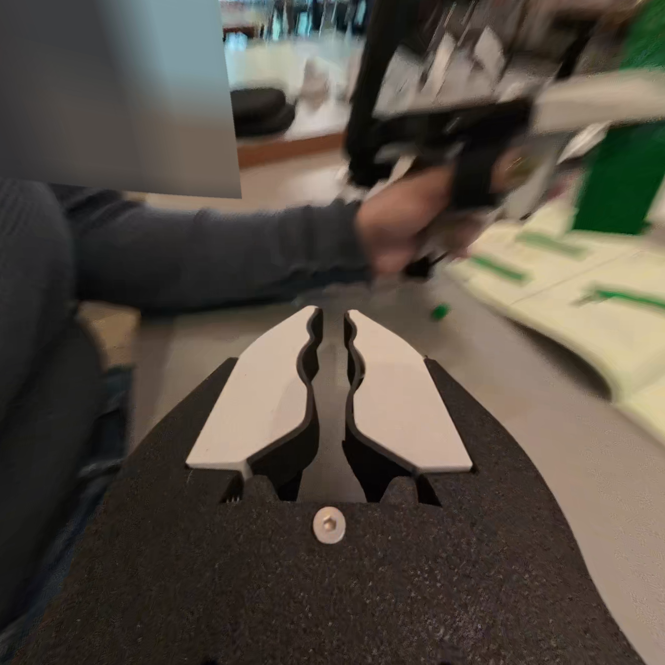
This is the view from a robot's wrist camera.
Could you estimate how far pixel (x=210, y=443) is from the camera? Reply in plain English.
Pixel (x=210, y=443) is at a depth of 6.7 cm.

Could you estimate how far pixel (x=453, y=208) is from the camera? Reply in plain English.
Pixel (x=453, y=208) is at a depth of 16.4 cm.

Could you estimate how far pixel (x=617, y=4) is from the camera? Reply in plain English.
Pixel (x=617, y=4) is at a depth of 114.5 cm.

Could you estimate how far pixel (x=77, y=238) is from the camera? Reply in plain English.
Pixel (x=77, y=238) is at a depth of 21.7 cm.

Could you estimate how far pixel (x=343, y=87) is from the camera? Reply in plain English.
Pixel (x=343, y=87) is at a depth of 60.2 cm.

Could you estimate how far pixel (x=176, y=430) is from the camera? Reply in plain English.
Pixel (x=176, y=430) is at a depth of 7.0 cm.

